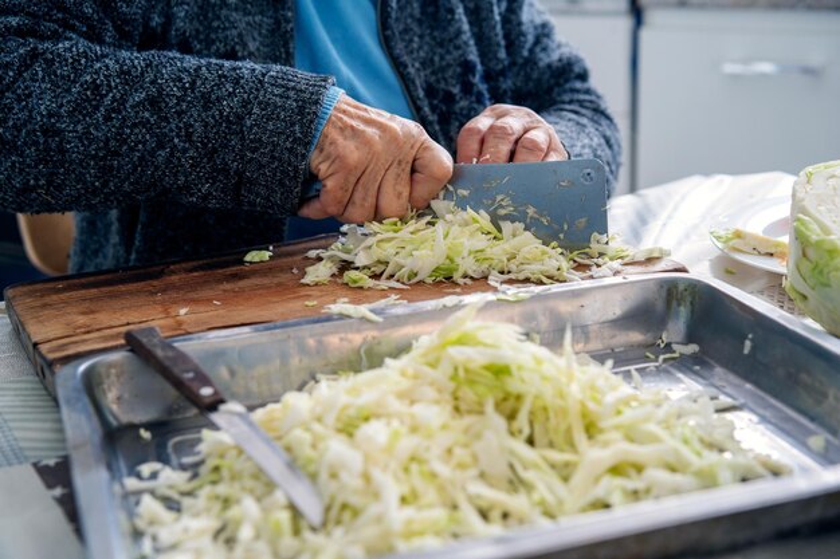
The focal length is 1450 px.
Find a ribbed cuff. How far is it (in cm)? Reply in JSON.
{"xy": [325, 114], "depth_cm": 110.2}
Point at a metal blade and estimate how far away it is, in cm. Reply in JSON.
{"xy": [538, 197], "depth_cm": 113.5}
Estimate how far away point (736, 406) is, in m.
0.92
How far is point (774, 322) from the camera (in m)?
0.94
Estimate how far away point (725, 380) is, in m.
0.95
